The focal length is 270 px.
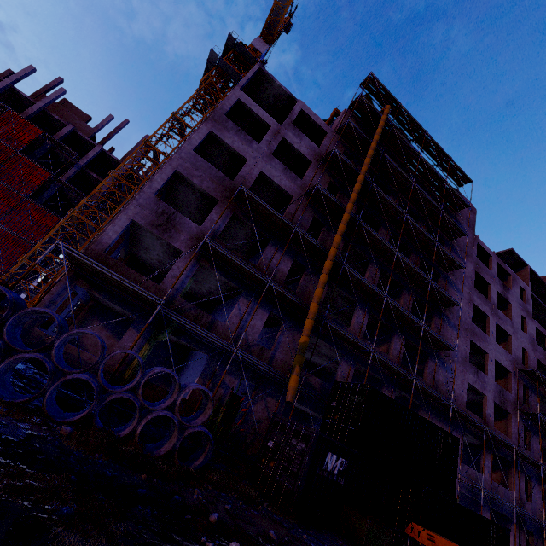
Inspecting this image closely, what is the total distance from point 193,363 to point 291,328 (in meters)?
6.89

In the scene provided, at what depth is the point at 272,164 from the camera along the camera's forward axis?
19.2m

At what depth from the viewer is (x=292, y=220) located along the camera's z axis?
1841 cm

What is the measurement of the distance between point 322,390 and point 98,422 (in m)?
12.0

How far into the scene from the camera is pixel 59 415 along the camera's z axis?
7.40 meters

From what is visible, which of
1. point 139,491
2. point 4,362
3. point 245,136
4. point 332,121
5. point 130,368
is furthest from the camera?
point 332,121

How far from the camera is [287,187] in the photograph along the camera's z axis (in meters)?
19.3

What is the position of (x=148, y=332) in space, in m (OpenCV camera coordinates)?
(-5.86, 2.80, 12.88)

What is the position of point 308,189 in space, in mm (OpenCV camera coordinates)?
(2472, -5808, 19062)

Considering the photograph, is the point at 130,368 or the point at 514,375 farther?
the point at 514,375

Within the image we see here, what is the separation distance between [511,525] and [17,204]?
183 ft

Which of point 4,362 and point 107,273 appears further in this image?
point 107,273

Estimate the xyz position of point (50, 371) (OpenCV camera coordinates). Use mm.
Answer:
(-5835, 2587, 7168)

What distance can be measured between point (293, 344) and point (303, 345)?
3.21 m

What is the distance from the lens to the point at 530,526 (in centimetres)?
2242

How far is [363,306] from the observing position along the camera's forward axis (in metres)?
19.9

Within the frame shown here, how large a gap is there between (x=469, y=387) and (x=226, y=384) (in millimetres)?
24176

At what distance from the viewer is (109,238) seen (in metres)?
13.1

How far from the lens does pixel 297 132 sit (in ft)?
69.6

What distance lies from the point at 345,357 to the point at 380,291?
500 centimetres

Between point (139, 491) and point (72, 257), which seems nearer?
point (139, 491)

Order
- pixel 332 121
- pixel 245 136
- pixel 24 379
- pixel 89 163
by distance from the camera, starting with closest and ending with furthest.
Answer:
pixel 24 379
pixel 245 136
pixel 332 121
pixel 89 163

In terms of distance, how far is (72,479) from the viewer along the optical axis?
4871mm
